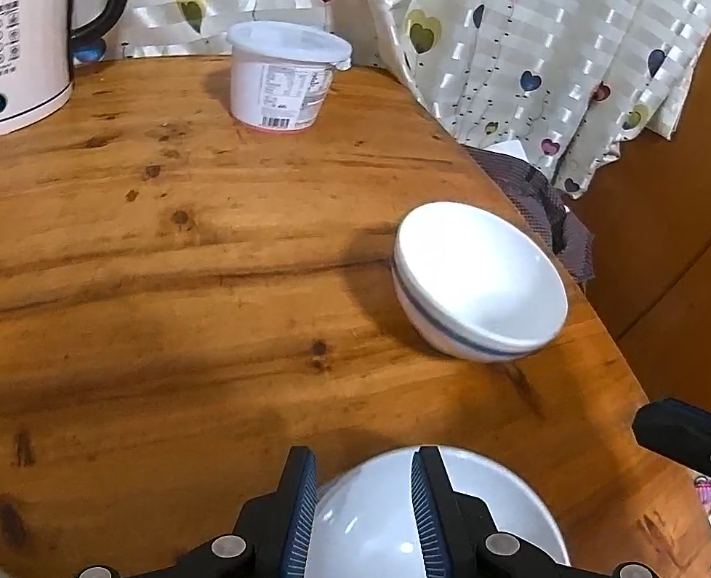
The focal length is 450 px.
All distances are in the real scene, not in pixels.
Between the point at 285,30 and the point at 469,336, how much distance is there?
35.4 cm

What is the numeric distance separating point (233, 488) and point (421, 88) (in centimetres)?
70.6

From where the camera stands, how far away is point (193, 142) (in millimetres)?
364

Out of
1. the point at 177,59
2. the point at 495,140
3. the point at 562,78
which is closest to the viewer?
the point at 177,59

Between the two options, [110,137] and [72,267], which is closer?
[72,267]

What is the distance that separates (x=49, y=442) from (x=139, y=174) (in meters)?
0.222

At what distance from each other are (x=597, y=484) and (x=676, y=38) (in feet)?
2.847

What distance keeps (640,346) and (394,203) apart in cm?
83.7

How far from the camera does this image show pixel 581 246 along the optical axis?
74.5cm

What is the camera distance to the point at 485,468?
164mm

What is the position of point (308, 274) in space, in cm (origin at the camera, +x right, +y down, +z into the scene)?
(-3.1, -1.0, 29.3)

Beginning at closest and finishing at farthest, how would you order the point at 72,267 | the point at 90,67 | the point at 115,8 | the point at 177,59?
the point at 72,267
the point at 115,8
the point at 90,67
the point at 177,59

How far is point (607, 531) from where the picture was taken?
218 millimetres

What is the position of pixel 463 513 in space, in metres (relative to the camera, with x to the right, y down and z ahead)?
(0.023, 0.047, 0.084)

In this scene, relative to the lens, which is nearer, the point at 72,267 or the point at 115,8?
the point at 72,267

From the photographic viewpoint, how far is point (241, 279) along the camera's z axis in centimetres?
27.5

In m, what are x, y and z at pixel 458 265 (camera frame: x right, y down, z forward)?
(0.067, -0.016, 0.289)

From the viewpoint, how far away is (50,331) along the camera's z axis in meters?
0.211

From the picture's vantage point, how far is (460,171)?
0.455 metres

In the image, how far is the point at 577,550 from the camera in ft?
0.674

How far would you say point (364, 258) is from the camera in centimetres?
31.8

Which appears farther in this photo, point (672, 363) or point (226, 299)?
point (672, 363)

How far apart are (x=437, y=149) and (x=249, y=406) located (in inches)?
14.45
